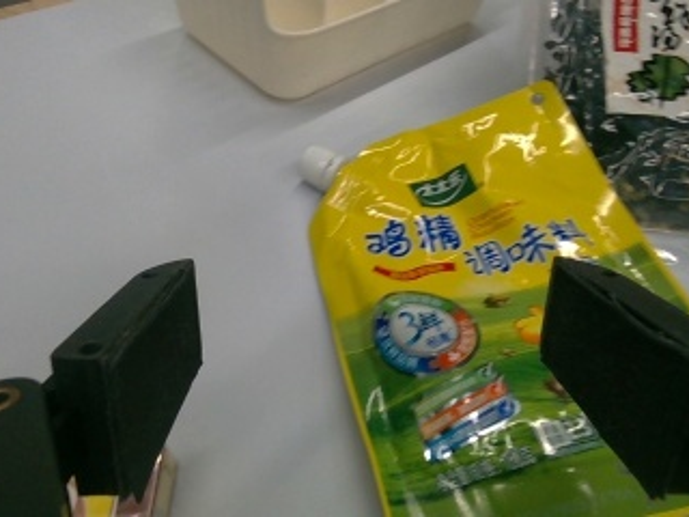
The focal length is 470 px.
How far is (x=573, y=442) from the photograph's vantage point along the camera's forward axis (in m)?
0.152

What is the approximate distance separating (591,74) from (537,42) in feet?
0.122

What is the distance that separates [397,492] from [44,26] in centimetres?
37.7

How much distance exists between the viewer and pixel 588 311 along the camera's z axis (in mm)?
85

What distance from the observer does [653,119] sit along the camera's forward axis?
251 millimetres

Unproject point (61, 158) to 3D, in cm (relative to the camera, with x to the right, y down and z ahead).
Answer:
(-15.5, -5.5, 24.7)

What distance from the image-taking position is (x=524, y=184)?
238 millimetres

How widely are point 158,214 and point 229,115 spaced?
0.287 ft

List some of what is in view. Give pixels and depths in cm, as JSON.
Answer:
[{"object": "pouch", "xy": [470, 324], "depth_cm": 18.4}]

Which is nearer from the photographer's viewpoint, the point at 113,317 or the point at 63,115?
the point at 113,317

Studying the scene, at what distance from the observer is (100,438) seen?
2.51 inches

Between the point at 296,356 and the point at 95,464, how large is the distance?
130 millimetres

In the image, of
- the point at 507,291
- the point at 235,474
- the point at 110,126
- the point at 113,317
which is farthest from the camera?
the point at 110,126

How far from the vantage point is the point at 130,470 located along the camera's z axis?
2.65 inches

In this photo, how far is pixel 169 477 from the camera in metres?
0.154

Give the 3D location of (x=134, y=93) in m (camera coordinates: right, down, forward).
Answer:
(-0.133, -0.104, 0.288)

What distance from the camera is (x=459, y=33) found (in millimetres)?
378

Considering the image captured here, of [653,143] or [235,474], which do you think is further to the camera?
[653,143]
